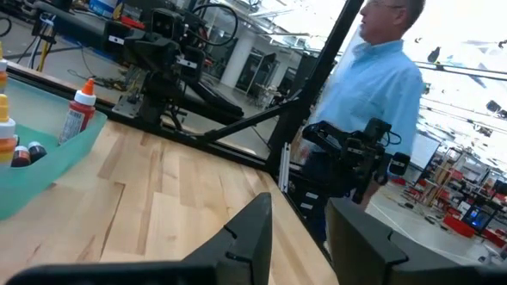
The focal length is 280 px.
By how much should the gripper move forward to bring its tips level with the green tray at (25, 181)? Roughly is fine.
Answer:
Around 14 cm
Is it a move to the right to line the TCP up with the green tray at (25, 181)? Yes or no?
Answer:
No
